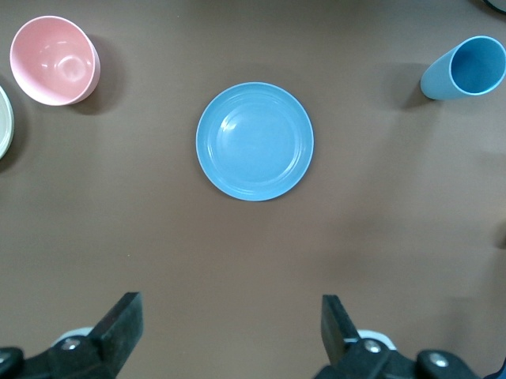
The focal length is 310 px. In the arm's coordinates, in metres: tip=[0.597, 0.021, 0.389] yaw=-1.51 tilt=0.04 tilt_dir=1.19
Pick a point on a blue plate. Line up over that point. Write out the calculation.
Blue plate: at (255, 141)
Spot straight below the gripper: (254, 202)
Gap right in the image ≈ 0.003 m
Gap up in the image ≈ 0.108 m
Image right, in the arm's axes = (cos(yaw), sin(yaw)) = (cos(-1.51), sin(-1.51)) = (0.061, -0.998)
Image up, in the arm's axes = (-sin(yaw), cos(yaw)) = (0.998, 0.061)
Move = gap right × image right + gap up × image up = 0.003 × (0.061, -0.998) + 0.108 × (0.998, 0.061) = (0.108, 0.004) m
Goal = tip + move = (0.597, 0.021) + (0.108, 0.004) = (0.705, 0.025) m
Distance to move = √(0.108² + 0.004²) = 0.108 m
Already lined up (within 0.02 m)? 0.108 ≥ 0.02, so no
